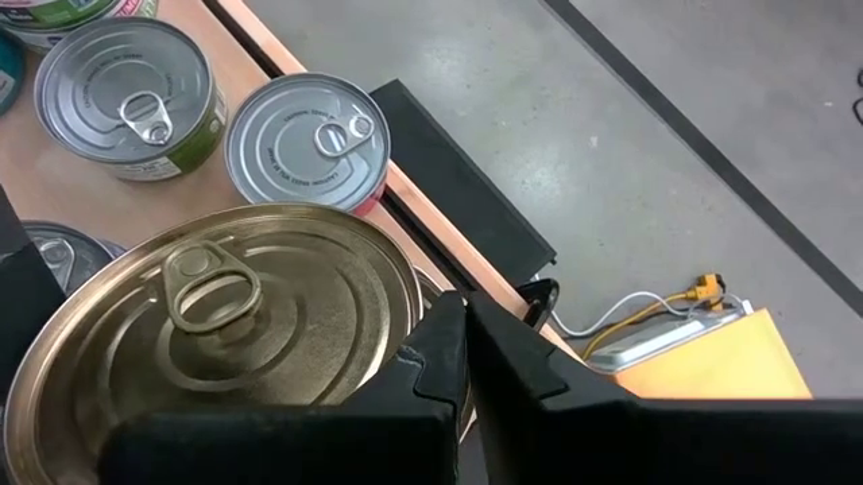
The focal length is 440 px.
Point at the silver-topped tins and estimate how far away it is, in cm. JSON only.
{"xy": [128, 93], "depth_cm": 22.1}
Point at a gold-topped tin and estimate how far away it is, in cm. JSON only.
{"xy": [231, 336], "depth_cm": 11.3}
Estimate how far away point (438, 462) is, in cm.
3.6
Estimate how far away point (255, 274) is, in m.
0.117
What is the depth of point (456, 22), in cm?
125.6
